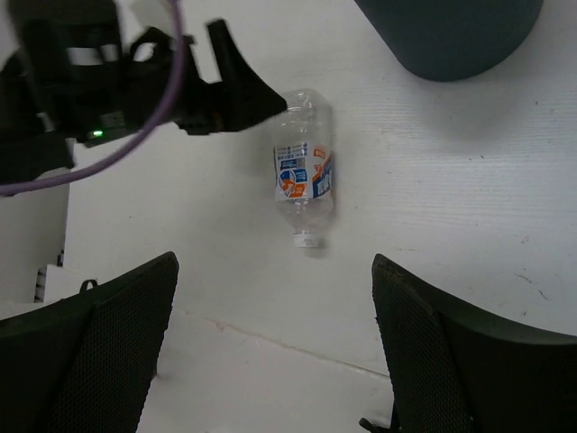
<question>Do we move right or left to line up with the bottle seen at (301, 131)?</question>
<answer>Right</answer>
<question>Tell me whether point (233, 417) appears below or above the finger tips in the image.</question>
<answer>Below</answer>
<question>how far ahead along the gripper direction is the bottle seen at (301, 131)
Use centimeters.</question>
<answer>28.3 centimeters</answer>
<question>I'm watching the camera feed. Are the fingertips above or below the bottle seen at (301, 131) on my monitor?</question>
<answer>Below</answer>
